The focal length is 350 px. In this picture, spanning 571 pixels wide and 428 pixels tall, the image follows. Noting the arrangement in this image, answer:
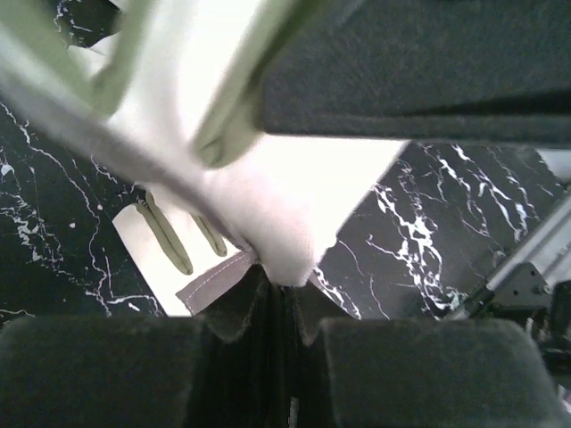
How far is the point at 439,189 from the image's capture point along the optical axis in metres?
0.423

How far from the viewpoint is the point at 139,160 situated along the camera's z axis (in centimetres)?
10.2

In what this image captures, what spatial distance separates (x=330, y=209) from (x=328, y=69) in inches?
2.54

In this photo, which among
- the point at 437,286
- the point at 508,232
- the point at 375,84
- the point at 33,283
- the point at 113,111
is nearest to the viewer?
the point at 375,84

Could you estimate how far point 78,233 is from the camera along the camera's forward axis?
0.302 metres

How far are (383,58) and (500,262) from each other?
451mm

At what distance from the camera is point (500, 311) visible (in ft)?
1.243

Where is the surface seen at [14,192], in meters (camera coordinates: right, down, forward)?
(-0.226, -0.022, 0.296)

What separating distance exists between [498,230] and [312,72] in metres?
0.460

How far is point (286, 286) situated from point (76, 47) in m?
0.354

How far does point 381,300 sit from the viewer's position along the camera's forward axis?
1.201 feet

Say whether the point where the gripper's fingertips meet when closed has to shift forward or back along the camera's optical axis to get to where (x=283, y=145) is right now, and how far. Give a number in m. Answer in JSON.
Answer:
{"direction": "back", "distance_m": 0.038}

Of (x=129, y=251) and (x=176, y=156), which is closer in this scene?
(x=176, y=156)

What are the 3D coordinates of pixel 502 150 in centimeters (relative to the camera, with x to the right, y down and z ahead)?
(30.5, -9.1, 47.1)

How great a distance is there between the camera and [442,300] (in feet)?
1.268

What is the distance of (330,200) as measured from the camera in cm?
12.1

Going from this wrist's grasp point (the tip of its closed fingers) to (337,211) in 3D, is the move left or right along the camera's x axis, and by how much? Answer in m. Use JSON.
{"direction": "right", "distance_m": 0.022}

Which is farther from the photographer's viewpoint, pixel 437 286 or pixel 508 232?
pixel 508 232

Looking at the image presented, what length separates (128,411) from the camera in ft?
0.095

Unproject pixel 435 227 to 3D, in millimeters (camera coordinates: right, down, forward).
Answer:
(184, 12, 408)

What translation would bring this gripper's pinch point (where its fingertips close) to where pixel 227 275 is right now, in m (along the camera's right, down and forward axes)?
(-0.046, 0.035, 0.174)

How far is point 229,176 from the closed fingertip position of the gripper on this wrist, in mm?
54

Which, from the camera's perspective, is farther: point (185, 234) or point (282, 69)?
point (185, 234)

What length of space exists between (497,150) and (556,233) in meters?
0.135

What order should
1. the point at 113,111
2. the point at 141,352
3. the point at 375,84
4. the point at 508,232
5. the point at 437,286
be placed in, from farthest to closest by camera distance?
the point at 508,232 → the point at 437,286 → the point at 113,111 → the point at 375,84 → the point at 141,352

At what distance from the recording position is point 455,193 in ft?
1.407

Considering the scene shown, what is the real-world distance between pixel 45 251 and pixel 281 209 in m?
0.268
